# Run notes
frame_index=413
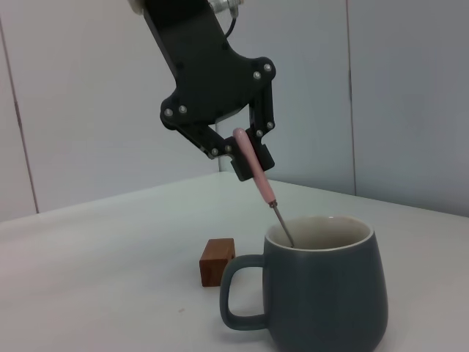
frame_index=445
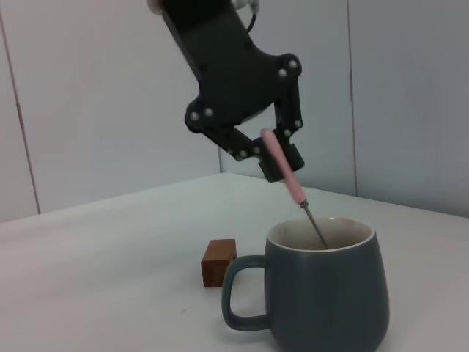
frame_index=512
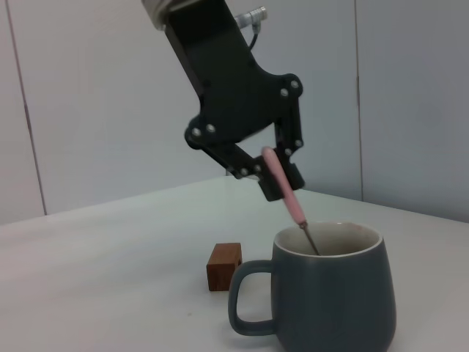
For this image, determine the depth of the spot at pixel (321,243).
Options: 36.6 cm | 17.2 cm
36.6 cm

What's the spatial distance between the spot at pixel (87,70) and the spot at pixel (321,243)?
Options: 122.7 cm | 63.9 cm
63.9 cm

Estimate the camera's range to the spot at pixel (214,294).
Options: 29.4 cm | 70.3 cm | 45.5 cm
45.5 cm

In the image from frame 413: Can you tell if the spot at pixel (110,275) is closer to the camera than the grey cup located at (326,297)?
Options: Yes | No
No

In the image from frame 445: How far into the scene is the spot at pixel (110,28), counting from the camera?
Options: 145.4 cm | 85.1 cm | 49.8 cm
85.1 cm

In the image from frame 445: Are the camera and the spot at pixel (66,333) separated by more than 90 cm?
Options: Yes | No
No

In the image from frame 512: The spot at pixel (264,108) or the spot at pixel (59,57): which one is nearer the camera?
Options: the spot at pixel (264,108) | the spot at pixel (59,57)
the spot at pixel (264,108)

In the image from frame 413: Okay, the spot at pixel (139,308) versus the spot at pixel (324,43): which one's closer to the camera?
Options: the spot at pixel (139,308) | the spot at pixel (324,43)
the spot at pixel (139,308)

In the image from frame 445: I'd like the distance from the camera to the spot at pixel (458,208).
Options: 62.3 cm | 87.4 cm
62.3 cm

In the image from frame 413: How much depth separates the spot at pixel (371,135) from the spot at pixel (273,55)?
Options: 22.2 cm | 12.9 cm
12.9 cm

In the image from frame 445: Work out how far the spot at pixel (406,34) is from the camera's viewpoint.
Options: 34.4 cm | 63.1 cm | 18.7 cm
63.1 cm

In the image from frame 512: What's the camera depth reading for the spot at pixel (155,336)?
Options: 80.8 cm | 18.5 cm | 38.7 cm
38.7 cm

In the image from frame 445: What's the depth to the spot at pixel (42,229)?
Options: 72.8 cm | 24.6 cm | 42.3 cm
72.8 cm

